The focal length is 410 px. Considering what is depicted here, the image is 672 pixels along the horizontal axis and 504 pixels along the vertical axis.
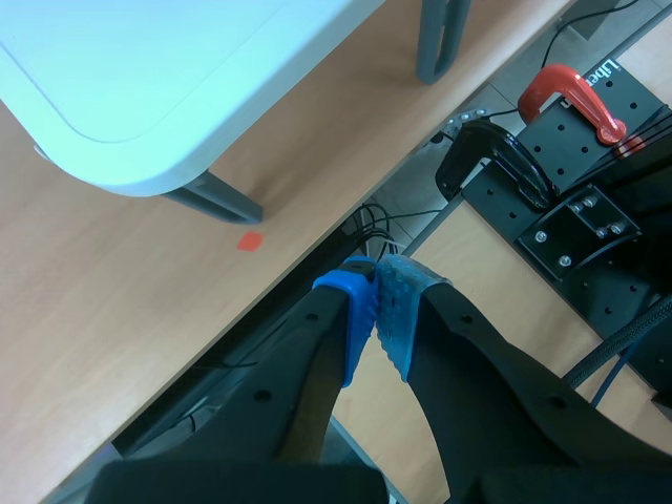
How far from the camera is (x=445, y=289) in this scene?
103 millimetres

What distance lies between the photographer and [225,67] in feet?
0.70

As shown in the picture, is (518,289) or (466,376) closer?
(466,376)

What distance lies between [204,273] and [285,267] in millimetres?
89

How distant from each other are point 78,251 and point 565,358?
52.2cm

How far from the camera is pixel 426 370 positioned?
0.10 metres

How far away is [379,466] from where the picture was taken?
391 millimetres

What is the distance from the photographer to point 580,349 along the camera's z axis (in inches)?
15.03

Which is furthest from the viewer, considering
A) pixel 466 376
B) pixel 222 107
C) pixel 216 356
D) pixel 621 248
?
pixel 216 356

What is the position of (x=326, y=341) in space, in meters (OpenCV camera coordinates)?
(-0.003, 0.017, 0.086)

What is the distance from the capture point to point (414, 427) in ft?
1.28

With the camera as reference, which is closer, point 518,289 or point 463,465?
point 463,465

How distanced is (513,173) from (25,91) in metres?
0.37

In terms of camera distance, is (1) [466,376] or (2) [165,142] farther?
(2) [165,142]

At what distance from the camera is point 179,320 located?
44.4cm

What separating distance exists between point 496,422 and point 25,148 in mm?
587

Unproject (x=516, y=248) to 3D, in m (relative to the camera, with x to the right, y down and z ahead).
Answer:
(0.164, -0.012, 0.382)

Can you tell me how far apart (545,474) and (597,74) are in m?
0.46

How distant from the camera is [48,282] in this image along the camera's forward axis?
0.46 m

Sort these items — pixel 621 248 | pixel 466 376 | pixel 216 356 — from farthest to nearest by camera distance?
pixel 216 356, pixel 621 248, pixel 466 376

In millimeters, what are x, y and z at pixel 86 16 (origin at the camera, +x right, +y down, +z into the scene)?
(-139, -135, 224)

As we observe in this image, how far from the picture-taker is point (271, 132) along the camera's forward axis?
1.454 ft

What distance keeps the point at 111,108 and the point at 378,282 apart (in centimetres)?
18.3
